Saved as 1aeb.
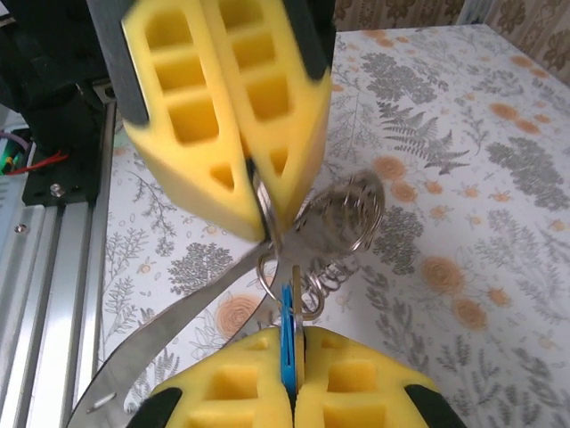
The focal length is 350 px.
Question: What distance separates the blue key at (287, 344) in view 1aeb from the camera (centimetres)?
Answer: 7.1 centimeters

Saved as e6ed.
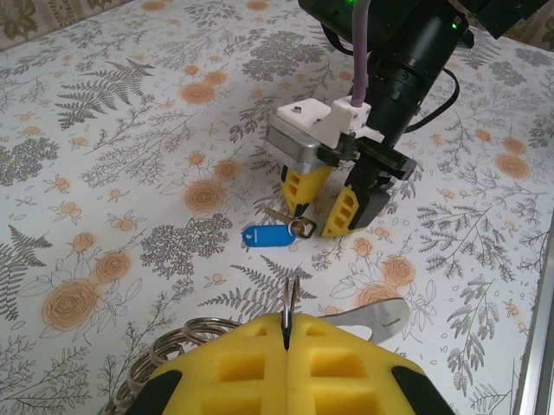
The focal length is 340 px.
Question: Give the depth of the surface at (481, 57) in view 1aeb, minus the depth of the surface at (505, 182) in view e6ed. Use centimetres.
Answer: 23.2 centimeters

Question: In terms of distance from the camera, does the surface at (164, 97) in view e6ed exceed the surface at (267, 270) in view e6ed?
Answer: yes

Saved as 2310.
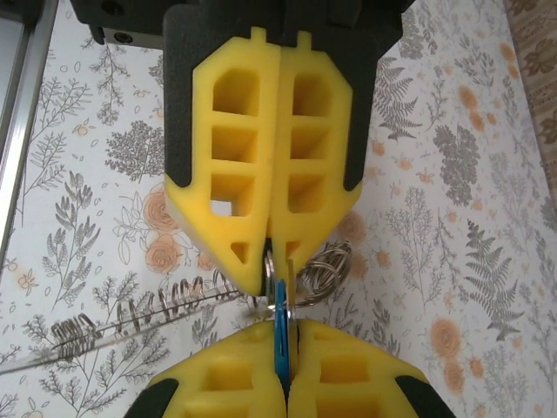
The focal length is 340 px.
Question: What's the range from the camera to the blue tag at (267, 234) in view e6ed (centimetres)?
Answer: 31.3 centimeters

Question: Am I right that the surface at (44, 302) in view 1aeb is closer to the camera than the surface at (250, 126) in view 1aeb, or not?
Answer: no

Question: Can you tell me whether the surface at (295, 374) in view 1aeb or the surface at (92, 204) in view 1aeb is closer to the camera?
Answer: the surface at (295, 374) in view 1aeb

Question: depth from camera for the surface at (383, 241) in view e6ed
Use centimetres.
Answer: 32.2 centimeters

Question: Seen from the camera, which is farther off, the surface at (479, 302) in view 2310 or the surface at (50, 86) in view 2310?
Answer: the surface at (479, 302) in view 2310

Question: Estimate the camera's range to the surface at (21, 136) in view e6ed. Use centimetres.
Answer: 37.2 centimeters

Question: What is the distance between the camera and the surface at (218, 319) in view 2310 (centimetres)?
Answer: 30.1 centimeters

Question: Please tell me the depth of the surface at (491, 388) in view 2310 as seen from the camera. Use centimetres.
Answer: 39.8 centimeters

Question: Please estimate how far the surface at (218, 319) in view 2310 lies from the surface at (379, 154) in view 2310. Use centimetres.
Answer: 27.4 centimeters

